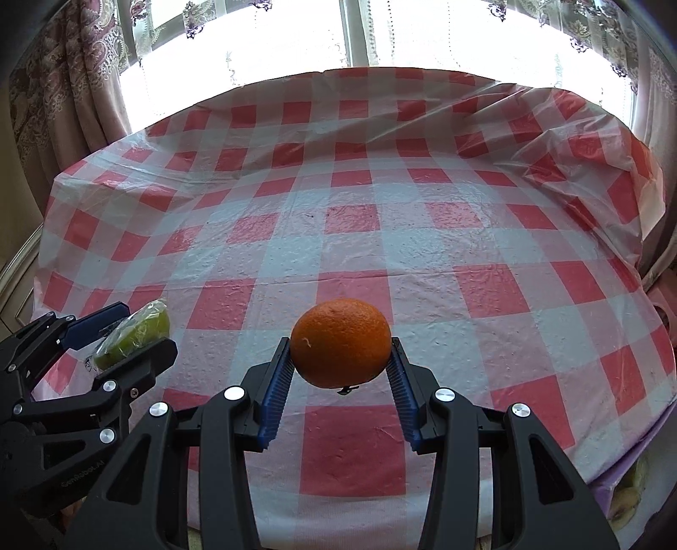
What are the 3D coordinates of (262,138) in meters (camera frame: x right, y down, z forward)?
(-0.151, -0.275, 0.434)

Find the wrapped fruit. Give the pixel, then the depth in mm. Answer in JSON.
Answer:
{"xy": [136, 330], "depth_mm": 102}

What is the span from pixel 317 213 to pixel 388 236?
3.59 inches

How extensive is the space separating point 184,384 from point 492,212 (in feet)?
1.153

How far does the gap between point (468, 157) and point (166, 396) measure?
1.748 feet

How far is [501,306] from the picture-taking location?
0.173m

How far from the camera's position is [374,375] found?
100 mm

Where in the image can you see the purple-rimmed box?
(626, 491)

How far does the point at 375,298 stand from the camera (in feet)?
0.641

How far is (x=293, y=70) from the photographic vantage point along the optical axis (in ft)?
1.559

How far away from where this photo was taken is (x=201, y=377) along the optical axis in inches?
6.33

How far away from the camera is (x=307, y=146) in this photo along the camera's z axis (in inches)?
16.74

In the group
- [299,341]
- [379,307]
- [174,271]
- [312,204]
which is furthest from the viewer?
[312,204]

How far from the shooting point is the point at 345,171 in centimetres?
37.4

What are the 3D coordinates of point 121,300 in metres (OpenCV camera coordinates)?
(-0.265, 0.024, 0.232)

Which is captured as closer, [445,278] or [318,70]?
[445,278]

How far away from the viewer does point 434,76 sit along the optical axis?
0.383 metres

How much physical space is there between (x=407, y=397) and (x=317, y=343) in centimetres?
3.9

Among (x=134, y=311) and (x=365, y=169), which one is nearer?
(x=134, y=311)
